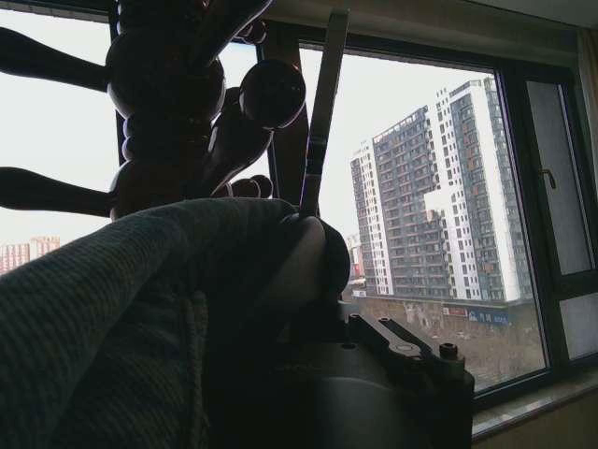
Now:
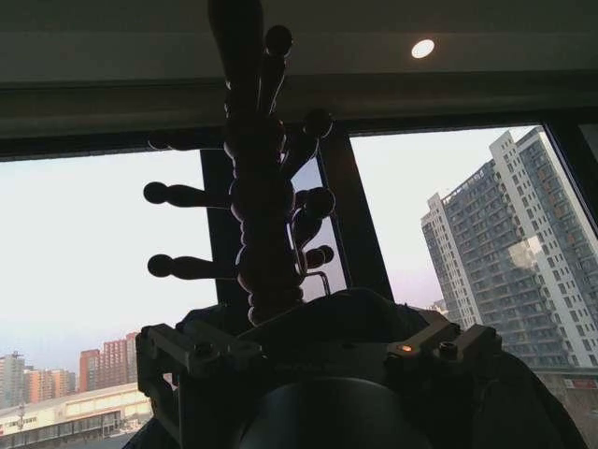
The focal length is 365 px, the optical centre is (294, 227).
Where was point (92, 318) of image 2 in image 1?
out of view
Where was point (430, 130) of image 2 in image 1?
[387, 56]
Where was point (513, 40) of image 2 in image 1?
out of view
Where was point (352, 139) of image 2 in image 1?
[301, 50]
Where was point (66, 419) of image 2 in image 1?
out of view
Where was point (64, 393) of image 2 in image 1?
out of view
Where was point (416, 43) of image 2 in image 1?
out of view
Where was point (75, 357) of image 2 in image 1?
out of view
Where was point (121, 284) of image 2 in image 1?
out of view
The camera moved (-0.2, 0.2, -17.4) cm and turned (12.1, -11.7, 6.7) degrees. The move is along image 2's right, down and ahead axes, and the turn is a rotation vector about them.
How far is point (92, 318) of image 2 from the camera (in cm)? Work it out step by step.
In image 1: out of view, so can't triangulate
Depth by eye ≈ 136.8 cm
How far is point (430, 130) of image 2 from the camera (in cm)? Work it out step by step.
In image 1: (387, 56)
Lens distortion: small
With the camera's turn undone = (387, 56) rotated by (-12.1, 11.7, -6.7) degrees = (444, 121)
Disparity in x = 444 - 430 = 14 px
Pixels from centre = 444 - 294 = 150 px
Depth = (focal length · move right - pixels from centre · move ahead) / disparity = (365 · (-0.2) - 150 · (-17.4)) / 14 = (-73 - (-2610)) / 14 = 2537 / 14 = 181.2 cm
